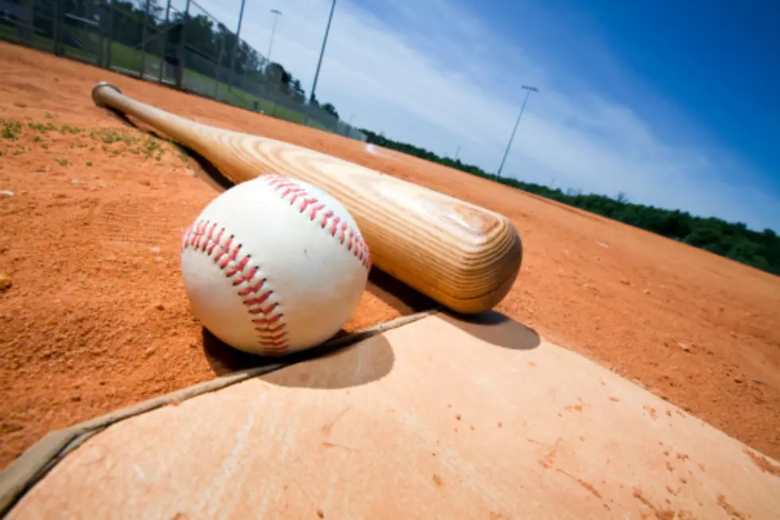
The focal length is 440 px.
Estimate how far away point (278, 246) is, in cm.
29.1
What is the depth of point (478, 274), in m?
0.411
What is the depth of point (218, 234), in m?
0.296
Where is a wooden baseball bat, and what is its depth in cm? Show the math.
Pixel: (378, 206)
Opposite edges: (95, 85), (515, 276)
Size in pixels = √((515 - 95)² + (276 - 85)²) = 461 px
True size ≈ 48.0 cm
Distance = focal length × true size / size in pixels = 440 × 48.0 / 461 = 45.8 cm
